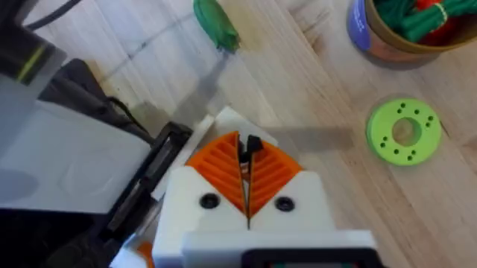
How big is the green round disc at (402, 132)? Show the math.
Real size ~ 9.1 cm
Opposite edges: (367, 132), (440, 132)
Size in the image = 440 - 367 = 73 px
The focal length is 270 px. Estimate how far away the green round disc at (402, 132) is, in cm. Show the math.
Depth = focal length * real size / size in the image = 270 * 9.1 / 73 = 33.7 cm
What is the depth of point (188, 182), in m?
0.154
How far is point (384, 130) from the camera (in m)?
0.356
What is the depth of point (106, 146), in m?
0.173
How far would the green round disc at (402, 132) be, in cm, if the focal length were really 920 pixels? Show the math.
Depth = focal length * real size / size in the image = 920 * 9.1 / 73 = 114.7 cm
